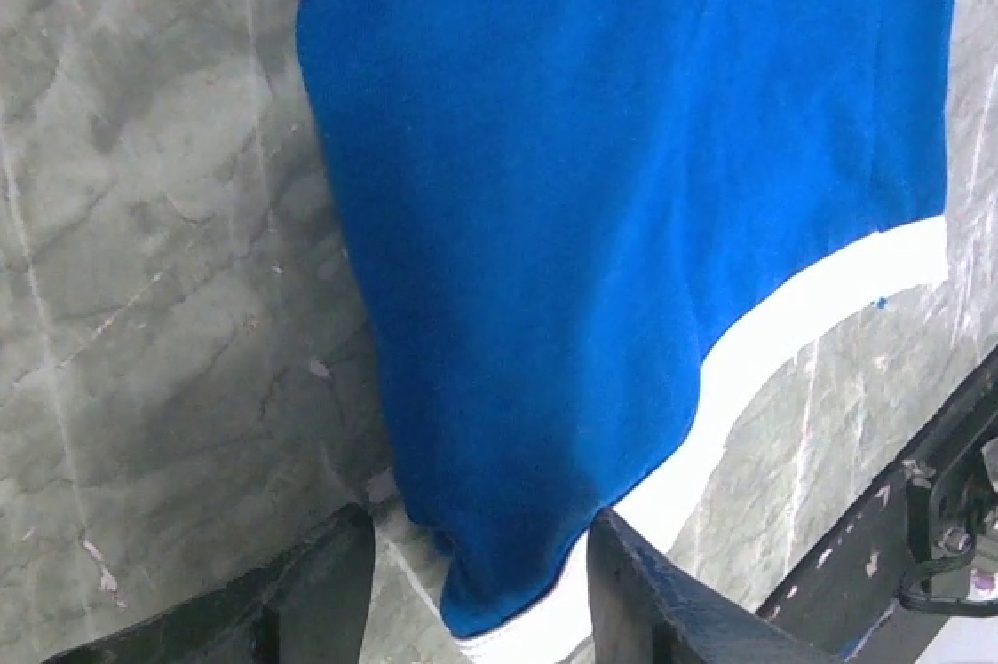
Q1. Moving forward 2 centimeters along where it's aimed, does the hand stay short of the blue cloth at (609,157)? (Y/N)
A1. Y.

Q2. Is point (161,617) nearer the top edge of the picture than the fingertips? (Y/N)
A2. N.

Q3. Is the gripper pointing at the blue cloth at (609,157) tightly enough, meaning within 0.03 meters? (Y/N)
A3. N.

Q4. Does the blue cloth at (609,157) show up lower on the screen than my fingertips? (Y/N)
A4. N.

